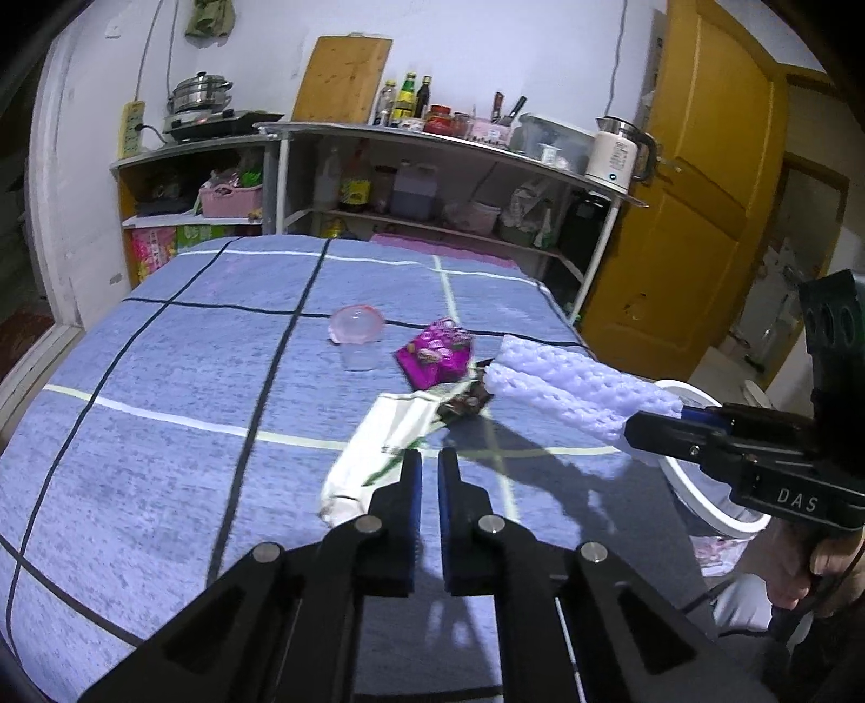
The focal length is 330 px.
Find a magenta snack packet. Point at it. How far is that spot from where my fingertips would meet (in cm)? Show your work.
Where the fingertips would meet: pixel (427, 458), depth ≈ 13.1 cm
Magenta snack packet: pixel (437, 355), depth ≈ 25.5 cm
Ahead = object depth − fingertip depth = 25.5 − 13.1 = 12.4 cm
Right of the fingertips ≈ 0.7 cm
Down from the fingertips ≈ -4.8 cm
Straight-line distance = √(ahead² + right² + down²) = √(12.4² + 0.7² + (-4.8)²) = 13.3 cm
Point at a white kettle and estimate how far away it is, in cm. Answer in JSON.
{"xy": [617, 143], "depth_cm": 67.8}
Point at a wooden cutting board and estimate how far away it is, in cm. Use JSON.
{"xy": [325, 98], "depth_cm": 88.9}
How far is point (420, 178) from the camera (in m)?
1.045
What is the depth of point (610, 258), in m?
1.045
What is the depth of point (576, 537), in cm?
18.1
